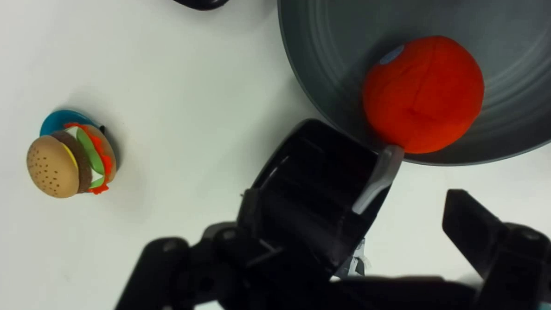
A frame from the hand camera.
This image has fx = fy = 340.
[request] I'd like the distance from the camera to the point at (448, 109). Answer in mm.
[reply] It's about 208 millimeters away.
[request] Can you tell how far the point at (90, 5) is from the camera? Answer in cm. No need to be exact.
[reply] Close to 35 centimeters.
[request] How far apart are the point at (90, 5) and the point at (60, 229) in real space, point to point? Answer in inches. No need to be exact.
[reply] 11 inches or so.
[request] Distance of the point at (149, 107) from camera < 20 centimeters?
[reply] No.
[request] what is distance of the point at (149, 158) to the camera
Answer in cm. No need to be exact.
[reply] I'd say 38 centimeters.
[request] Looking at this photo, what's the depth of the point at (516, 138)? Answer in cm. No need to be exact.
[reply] Roughly 25 centimeters from the viewpoint.
